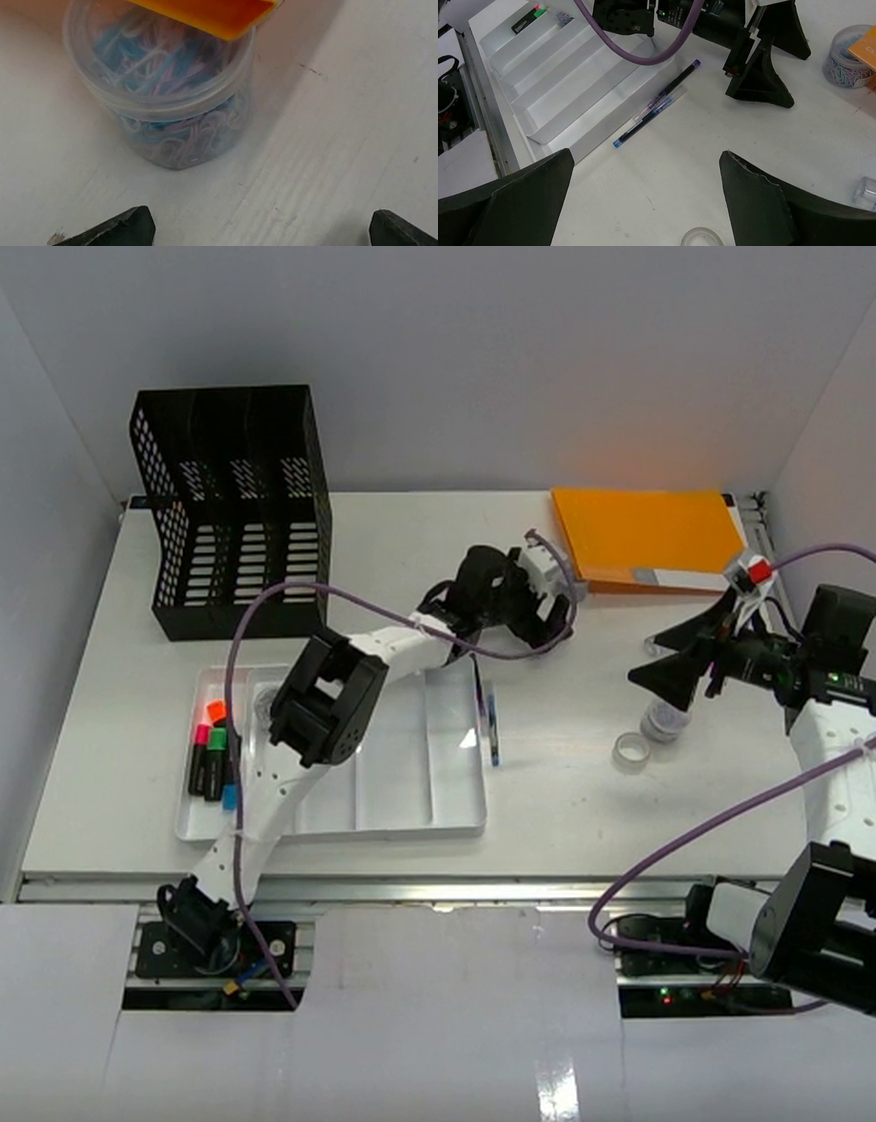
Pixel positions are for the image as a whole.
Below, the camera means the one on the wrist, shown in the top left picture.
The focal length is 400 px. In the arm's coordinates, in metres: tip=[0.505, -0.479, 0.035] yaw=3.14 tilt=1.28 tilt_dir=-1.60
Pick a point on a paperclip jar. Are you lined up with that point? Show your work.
Paperclip jar: pixel (164, 98)
Spot straight below the gripper: (259, 224)
Gap right in the picture ≈ -0.031 m
Gap up in the picture ≈ 0.027 m
Picture right, in the arm's axes = (cos(yaw), sin(yaw)) = (cos(3.14), sin(3.14)) = (-1.000, 0.002)
Picture up, in the arm's axes = (-sin(yaw), cos(yaw)) = (-0.002, -1.000)
Move = gap right · picture right + gap up · picture up = -0.031 · (-1.000, 0.002) + 0.027 · (-0.002, -1.000) = (0.031, -0.027) m
Target = tip + move = (0.505, -0.479) + (0.031, -0.027) = (0.536, -0.506) m
Length of the move = √(0.031² + (-0.027)²) = 0.041 m
Lined up (within 0.02 m)? 0.041 ≥ 0.02, so no
